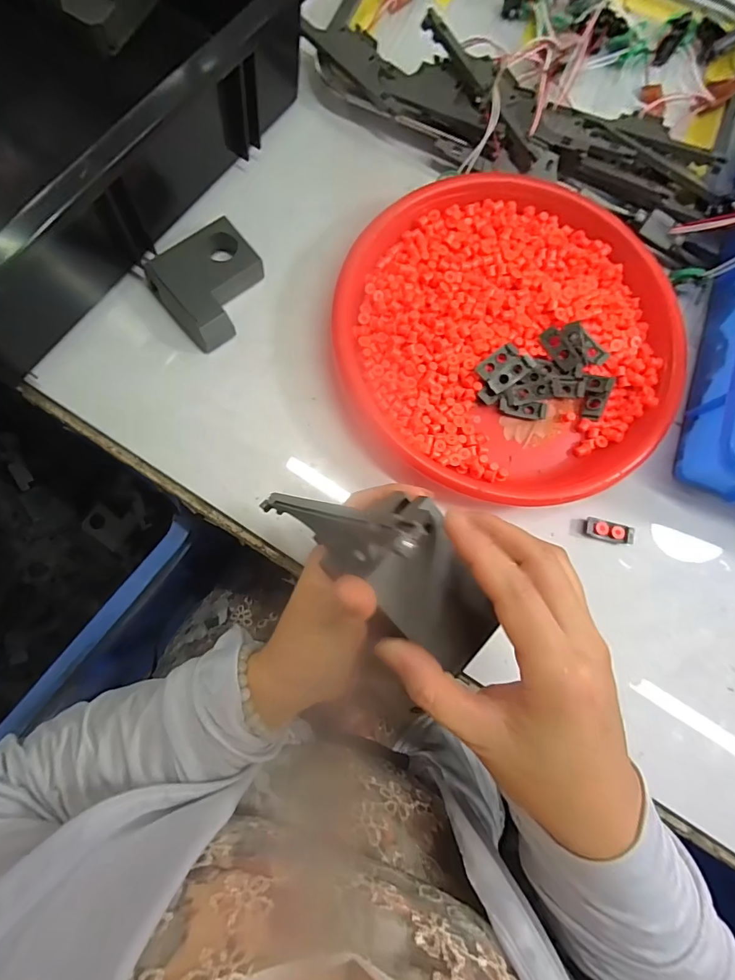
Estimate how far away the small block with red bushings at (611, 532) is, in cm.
31.9
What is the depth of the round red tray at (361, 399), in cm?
32.5
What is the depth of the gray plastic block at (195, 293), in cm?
32.8
